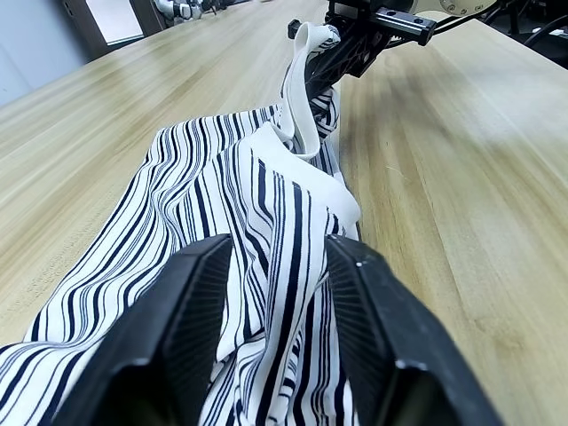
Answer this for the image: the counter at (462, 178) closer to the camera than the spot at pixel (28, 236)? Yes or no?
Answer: Yes.
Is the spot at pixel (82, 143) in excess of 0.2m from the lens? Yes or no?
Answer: Yes.
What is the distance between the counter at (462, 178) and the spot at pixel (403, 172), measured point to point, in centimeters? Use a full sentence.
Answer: The 3D distance between the counter at (462, 178) and the spot at pixel (403, 172) comes to 4.2cm.
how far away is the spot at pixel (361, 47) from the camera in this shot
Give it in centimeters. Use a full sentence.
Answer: The camera is separated from the spot at pixel (361, 47) by 21.9cm.
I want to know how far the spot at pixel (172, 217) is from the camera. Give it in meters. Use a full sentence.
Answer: The z-distance from the camera to the spot at pixel (172, 217) is 0.214m.
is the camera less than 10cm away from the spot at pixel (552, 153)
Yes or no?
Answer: No.
